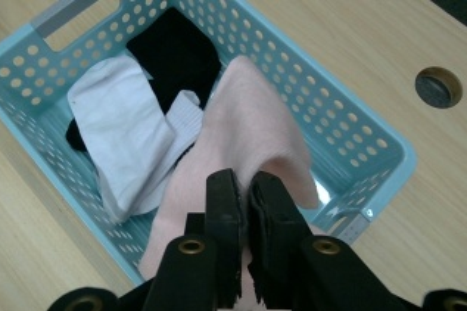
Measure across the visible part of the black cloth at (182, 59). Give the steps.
Actual size ≈ 7.1 cm
Edge pixels: (152, 77), (211, 43)
Apparent size = √((211 - 152)² + (77 - 43)²) = 68 px
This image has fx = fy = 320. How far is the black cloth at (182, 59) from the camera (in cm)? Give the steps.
Distance from the camera = focal length × actual size / apparent size = 320 × 7.1 / 68 = 33.4 cm
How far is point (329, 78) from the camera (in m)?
0.247
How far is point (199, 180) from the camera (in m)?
0.135
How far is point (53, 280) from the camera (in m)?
0.290
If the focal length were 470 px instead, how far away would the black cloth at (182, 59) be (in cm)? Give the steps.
Distance from the camera = focal length × actual size / apparent size = 470 × 7.1 / 68 = 49.1 cm
